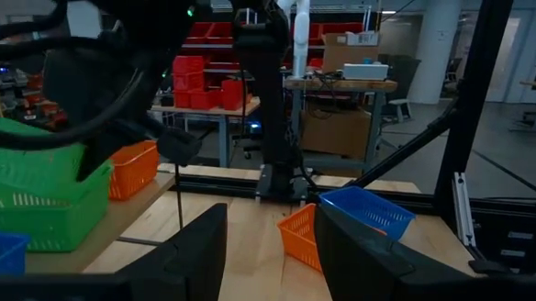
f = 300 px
By how much should the gripper move forward to bring its tips level with the orange basket at (135, 160)? (in cm) Answer in JSON.
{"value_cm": 29.6}
Camera view: the green basket at (27, 217) left or right of the gripper? Answer in JSON.
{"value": "left"}
Robot, how far forward along the approach axis is the green basket at (27, 217) from your fingertips? (in cm) Answer in JSON.
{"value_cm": 14.4}
You're trying to reach the orange basket at (135, 160). Move left or right? Answer in JSON.
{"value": "left"}
